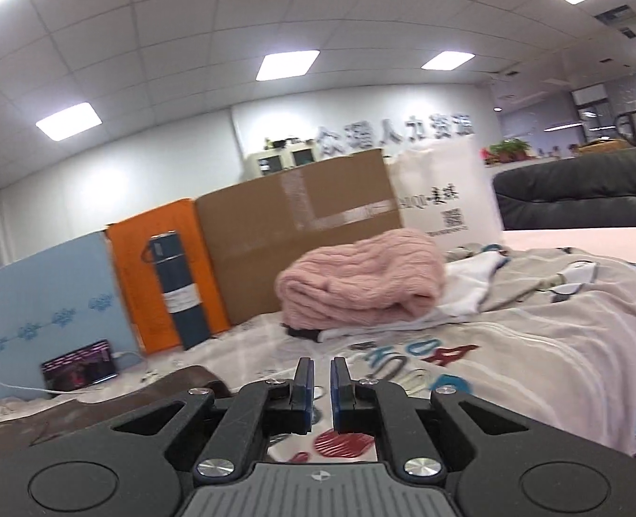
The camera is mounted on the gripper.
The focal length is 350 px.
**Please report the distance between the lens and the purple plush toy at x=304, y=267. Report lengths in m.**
not in the image

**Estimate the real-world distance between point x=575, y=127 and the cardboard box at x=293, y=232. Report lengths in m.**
approx. 5.74 metres

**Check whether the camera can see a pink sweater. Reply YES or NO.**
YES

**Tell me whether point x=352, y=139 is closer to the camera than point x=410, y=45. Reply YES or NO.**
NO

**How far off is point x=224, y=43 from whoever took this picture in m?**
approx. 2.55 metres

